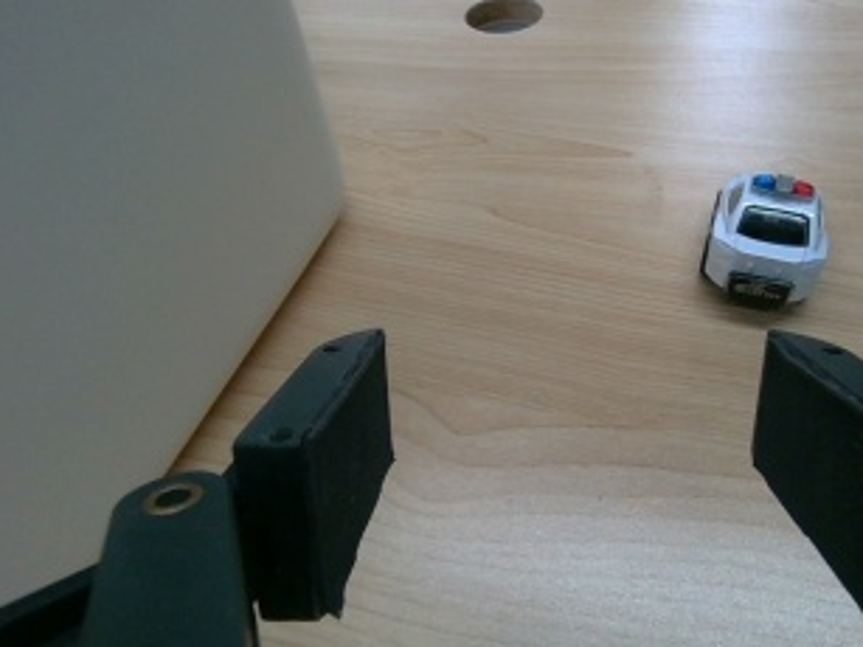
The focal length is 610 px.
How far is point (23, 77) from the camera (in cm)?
12.8
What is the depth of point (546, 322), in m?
0.232
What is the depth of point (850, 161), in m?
0.278
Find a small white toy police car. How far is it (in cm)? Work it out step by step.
Location: (766, 243)
Edge pixels: (754, 305), (782, 175)
Size in pixels = sqrt((782 - 754)**2 + (305 - 175)**2) = 133 px
Physical size ~ 4.6 cm
Distance from the camera = focal length * physical size / size in pixels = 610 * 4.6 / 133 = 21.1 cm
